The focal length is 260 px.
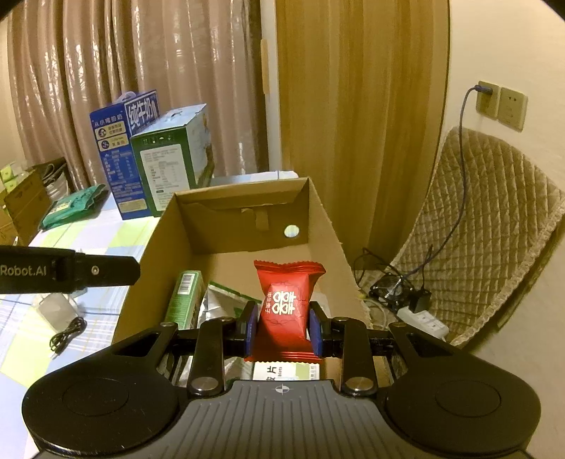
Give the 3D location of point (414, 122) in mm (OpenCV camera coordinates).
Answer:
(378, -347, 628)

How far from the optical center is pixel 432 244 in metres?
0.654

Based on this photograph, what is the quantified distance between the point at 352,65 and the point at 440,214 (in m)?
0.451

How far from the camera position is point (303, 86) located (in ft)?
1.820

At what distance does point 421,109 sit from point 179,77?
118.4cm

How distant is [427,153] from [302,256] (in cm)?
57.5

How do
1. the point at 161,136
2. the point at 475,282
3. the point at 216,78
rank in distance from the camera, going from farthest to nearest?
the point at 216,78 > the point at 475,282 > the point at 161,136

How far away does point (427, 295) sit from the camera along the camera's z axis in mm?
638

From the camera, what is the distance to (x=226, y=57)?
107.1 cm

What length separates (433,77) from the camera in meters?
0.538

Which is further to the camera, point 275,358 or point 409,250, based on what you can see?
point 409,250

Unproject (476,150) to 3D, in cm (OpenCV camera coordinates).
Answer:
(45.5, -21.8, 46.5)

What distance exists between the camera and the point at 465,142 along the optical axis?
496mm

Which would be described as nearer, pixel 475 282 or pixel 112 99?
pixel 475 282

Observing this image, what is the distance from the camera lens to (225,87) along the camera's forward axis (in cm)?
117.4

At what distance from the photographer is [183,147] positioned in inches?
18.08

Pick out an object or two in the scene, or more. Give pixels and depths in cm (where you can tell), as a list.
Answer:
- glossy red packet [288, 303]: 12.7 cm
- cardboard box [317, 215]
- slim green carton [185, 298]: 29.9 cm

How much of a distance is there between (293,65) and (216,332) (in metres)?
0.631
